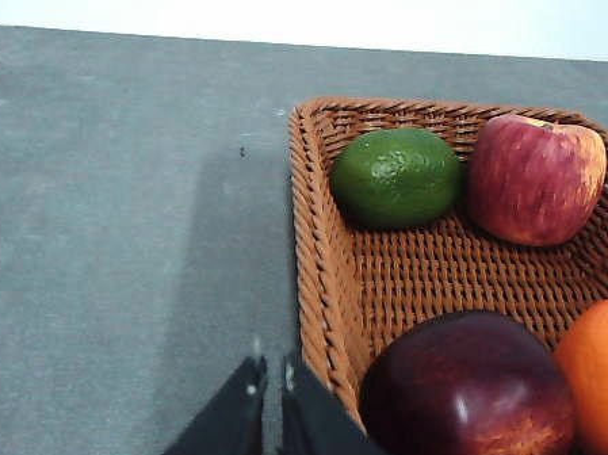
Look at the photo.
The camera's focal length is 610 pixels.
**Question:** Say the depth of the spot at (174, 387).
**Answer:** roughly 27 cm

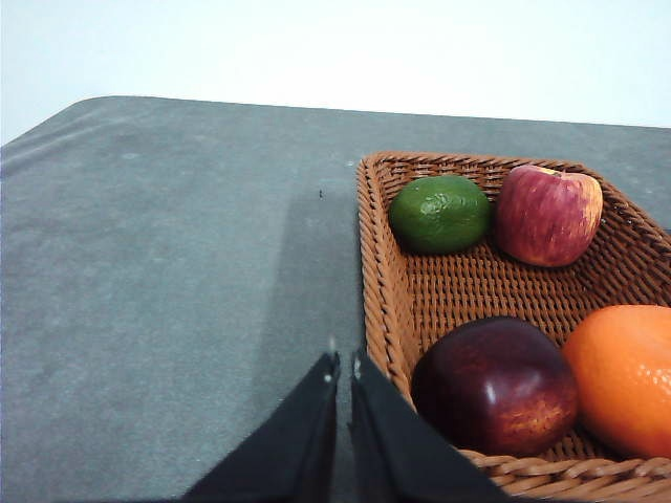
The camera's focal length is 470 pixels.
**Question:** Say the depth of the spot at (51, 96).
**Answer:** roughly 71 cm

